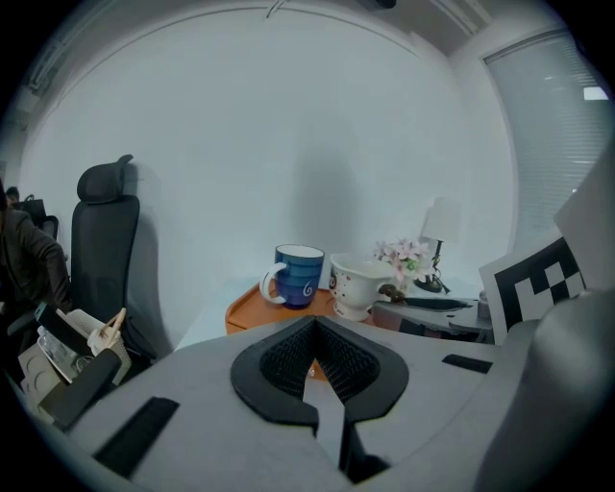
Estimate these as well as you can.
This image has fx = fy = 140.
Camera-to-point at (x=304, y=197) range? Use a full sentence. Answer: The camera is separated from the point at (x=304, y=197) by 43.0 cm.
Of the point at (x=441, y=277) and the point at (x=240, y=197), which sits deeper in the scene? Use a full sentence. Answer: Comparing how far the point at (x=441, y=277) and the point at (x=240, y=197) are from the camera, the farther is the point at (x=441, y=277).
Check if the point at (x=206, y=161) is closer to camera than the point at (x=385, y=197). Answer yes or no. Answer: yes
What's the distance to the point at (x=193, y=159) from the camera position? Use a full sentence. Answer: In camera coordinates, the point at (x=193, y=159) has a depth of 34.3 cm.
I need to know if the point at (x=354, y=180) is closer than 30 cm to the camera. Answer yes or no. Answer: no
